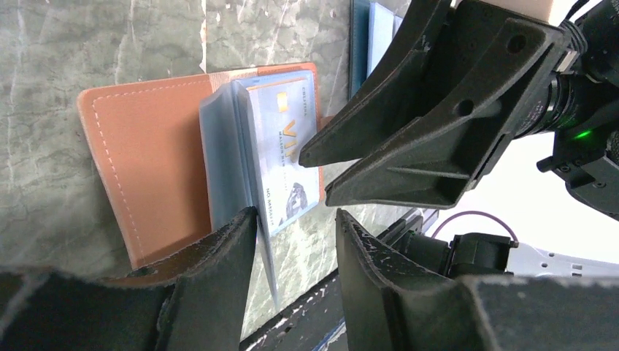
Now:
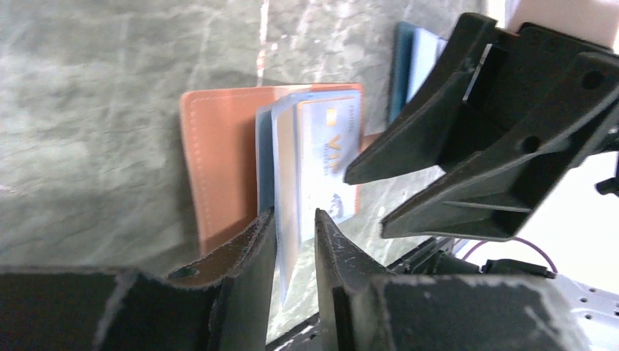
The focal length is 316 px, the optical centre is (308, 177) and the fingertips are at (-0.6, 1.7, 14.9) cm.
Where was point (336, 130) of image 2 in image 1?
[290, 115]
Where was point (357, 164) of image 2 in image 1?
[312, 145]
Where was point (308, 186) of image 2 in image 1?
[265, 179]
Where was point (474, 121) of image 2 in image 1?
[426, 98]
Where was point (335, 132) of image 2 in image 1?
[289, 118]
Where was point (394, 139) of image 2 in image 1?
[351, 118]
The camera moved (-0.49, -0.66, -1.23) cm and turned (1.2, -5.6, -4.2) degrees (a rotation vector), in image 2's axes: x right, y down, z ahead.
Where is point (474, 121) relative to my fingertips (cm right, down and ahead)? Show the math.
In image 1: (426, 98)
Lens distortion: small
With the camera's turn undone = (426, 98) rotated by (-1.2, 5.6, 4.2) degrees = (467, 112)
Disparity in y = 112 - 121 = -9 px, too small to triangulate
Depth ≈ 19.5 cm
Right of the camera = (x - centre x) × depth / focal length = (474 - 308) × 19.5 / 316 = 10.2 cm
Down from the camera = (y - centre y) × depth / focal length = (121 - 177) × 19.5 / 316 = -3.5 cm
Offset = (right, down, depth) - fingertips = (10.2, -3.5, 19.5) - (-0.6, 1.7, 14.9) = (10.8, -5.2, 4.6) cm
Would closing now pinch that exact spot? no
